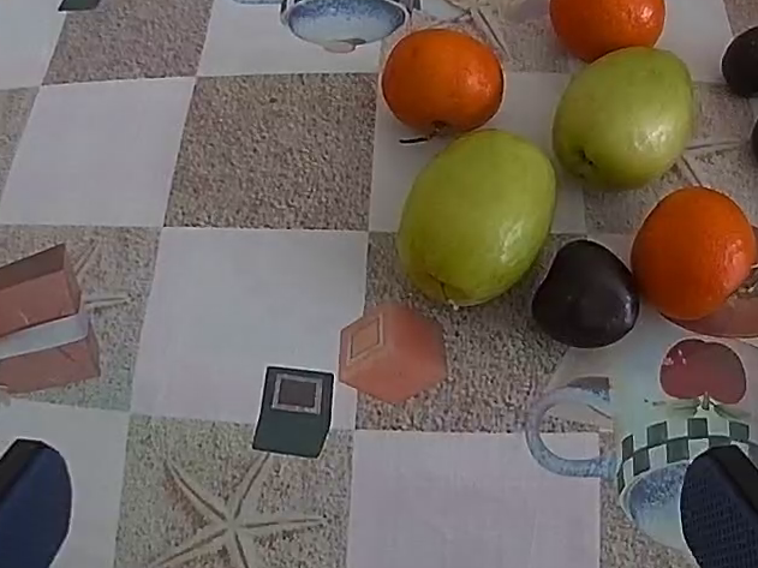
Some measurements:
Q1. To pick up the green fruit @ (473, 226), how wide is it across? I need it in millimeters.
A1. 38 mm

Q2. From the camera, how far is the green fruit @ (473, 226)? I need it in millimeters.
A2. 185 mm

